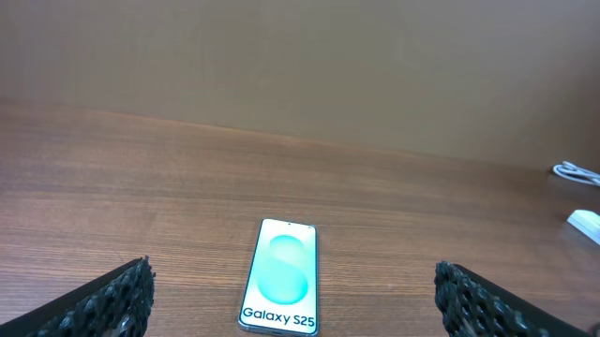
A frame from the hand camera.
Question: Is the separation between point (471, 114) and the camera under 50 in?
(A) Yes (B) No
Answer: A

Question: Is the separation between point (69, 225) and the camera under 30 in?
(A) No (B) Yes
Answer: B

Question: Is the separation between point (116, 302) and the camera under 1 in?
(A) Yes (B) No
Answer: B

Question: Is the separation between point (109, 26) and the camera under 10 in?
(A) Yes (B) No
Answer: B

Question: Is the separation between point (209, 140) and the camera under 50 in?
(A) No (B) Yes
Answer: B

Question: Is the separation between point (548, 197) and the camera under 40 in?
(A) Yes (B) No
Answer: A

